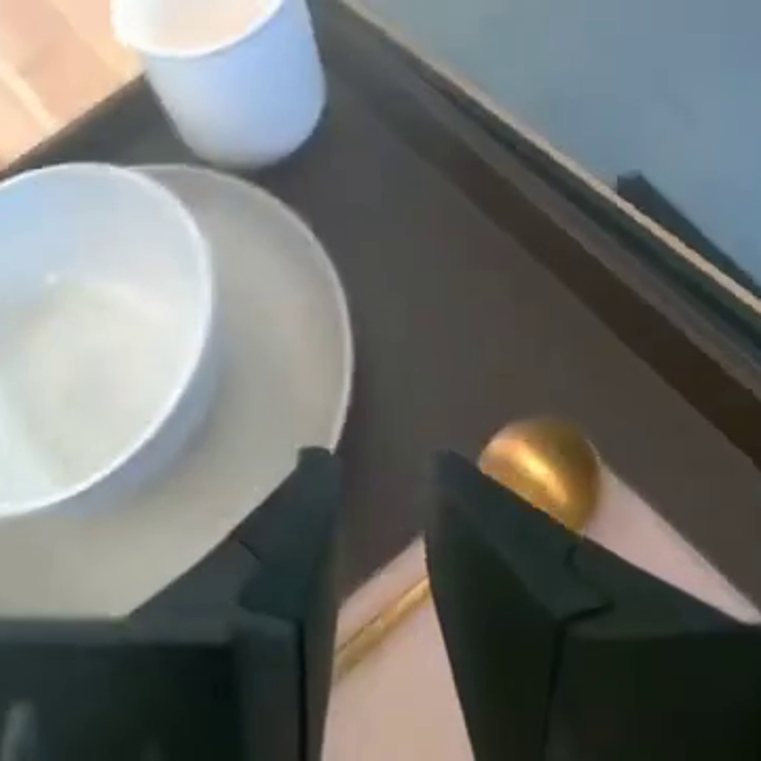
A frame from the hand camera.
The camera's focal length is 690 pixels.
### Is the gripper to the left of the white plate at pixel (269,381) in the image?
Nope

### What distance along the pointing axis separates the jaws from the white plate at pixel (269,381)?
0.195 m

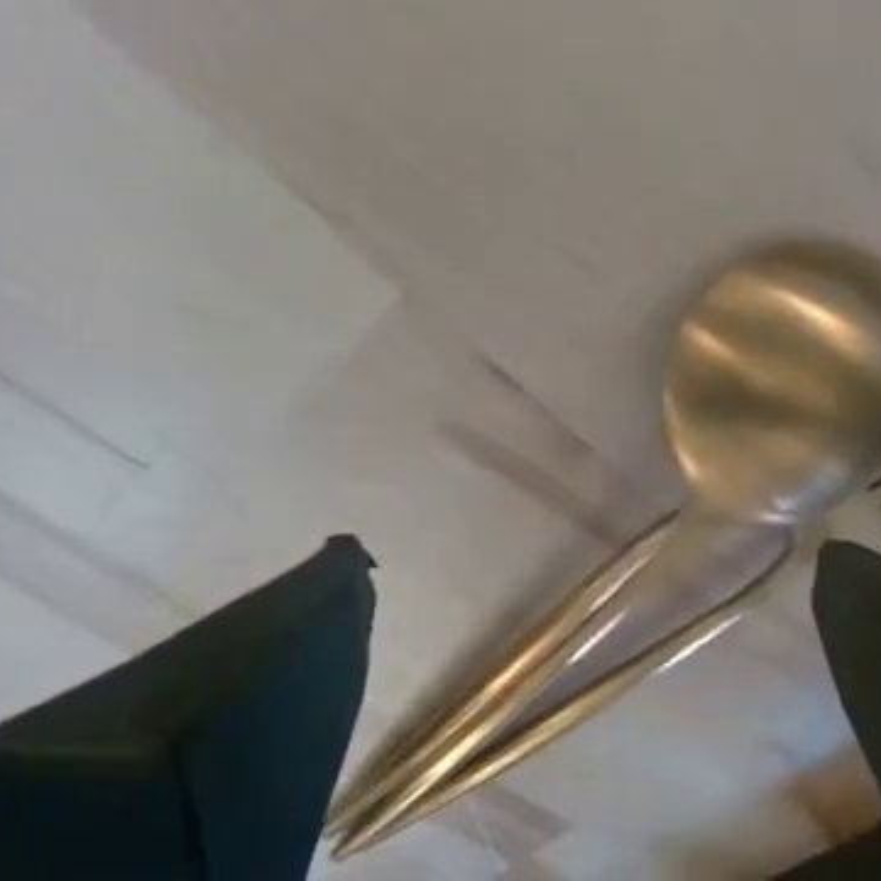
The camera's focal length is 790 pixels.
### Is the gripper to the left of the gold metal spoon at pixel (781,405) in the image?
Yep

### What distance along the pointing axis separates the jaws from the gold metal spoon at pixel (781,405)?
0.043 m

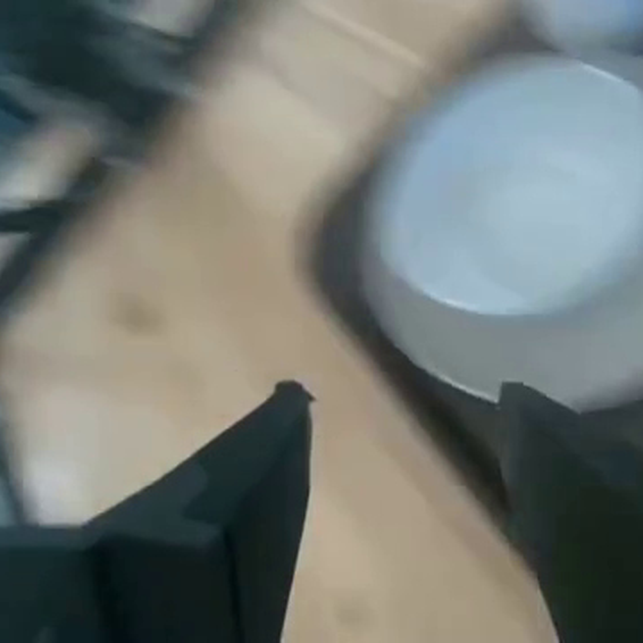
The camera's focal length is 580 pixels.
### Is the gripper to the left of the white bowl at pixel (568,179) in the image?
Yep

### What distance along the pointing axis separates the jaws from the white bowl at pixel (568,179)?
0.264 m

